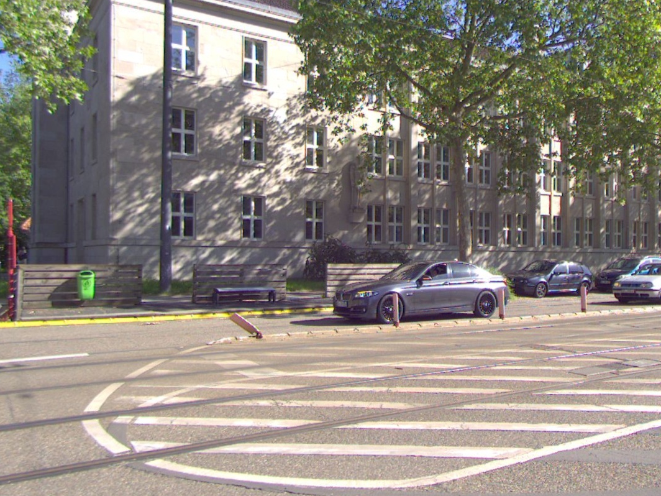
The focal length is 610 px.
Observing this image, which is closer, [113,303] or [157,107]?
[113,303]

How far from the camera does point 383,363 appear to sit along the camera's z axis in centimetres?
856

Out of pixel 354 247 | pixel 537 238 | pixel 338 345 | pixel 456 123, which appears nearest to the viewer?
pixel 338 345

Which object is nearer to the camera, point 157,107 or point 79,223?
point 157,107

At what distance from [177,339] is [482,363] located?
5712mm

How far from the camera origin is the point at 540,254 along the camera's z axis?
38.4m

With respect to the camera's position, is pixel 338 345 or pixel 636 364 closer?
pixel 636 364

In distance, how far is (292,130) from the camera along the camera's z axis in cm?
2979

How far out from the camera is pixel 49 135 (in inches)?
1414

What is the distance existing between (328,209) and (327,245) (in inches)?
141

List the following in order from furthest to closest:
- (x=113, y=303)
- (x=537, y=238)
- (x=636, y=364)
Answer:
(x=537, y=238), (x=113, y=303), (x=636, y=364)

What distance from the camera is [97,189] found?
27.2 metres

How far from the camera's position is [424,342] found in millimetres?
10319

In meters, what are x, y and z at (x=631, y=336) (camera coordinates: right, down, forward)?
(5.53, 1.56, 10.81)

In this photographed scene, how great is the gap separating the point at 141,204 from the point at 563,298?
1729 cm

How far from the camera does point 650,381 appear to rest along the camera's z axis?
6969 millimetres

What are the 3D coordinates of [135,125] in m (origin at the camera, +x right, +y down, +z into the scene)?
(-8.02, -4.88, 26.21)

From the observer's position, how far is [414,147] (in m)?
33.5

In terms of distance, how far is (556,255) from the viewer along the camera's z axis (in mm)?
39181

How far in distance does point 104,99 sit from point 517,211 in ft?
80.9

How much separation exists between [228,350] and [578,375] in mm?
5354

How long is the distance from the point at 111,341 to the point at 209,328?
2553 millimetres

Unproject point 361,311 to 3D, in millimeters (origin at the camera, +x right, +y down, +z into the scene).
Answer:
(751, 1429, 14432)
